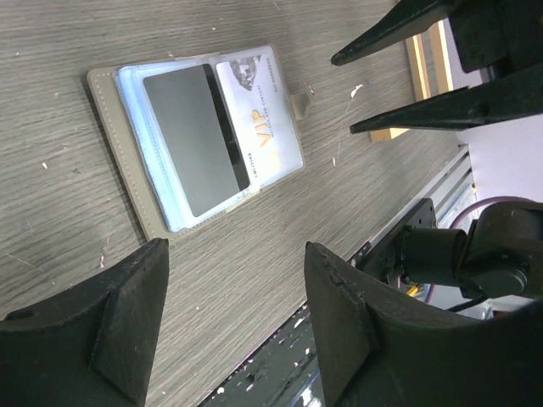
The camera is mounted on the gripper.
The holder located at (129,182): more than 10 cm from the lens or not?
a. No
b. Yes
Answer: b. Yes
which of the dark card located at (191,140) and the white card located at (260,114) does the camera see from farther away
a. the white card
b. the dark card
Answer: a. the white card
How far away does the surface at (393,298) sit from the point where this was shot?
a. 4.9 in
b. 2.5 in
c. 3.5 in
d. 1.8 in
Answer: c. 3.5 in
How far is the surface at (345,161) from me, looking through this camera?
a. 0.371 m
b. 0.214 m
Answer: a. 0.371 m
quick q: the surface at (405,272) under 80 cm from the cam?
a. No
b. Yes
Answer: b. Yes
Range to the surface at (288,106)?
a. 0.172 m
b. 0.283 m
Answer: b. 0.283 m
